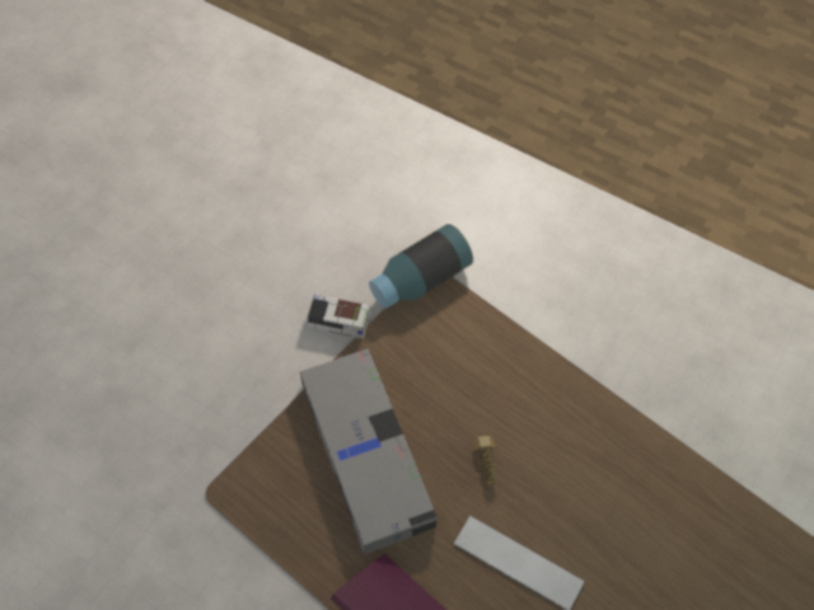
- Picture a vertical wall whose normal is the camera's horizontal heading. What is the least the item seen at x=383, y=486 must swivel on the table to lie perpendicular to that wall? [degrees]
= 23
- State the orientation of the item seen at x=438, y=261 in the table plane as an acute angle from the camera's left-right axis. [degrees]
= 36
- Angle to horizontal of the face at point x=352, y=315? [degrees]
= 0
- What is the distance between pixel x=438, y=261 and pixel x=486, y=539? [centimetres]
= 25.9
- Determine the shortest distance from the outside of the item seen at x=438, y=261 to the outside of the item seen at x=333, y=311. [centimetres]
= 1.2
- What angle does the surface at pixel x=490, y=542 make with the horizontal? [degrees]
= 0
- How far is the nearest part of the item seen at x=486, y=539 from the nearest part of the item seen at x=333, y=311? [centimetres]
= 19.7
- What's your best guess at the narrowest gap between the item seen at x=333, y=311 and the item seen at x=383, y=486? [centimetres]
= 2.4
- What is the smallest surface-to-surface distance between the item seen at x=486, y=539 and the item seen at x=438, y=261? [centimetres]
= 20.9
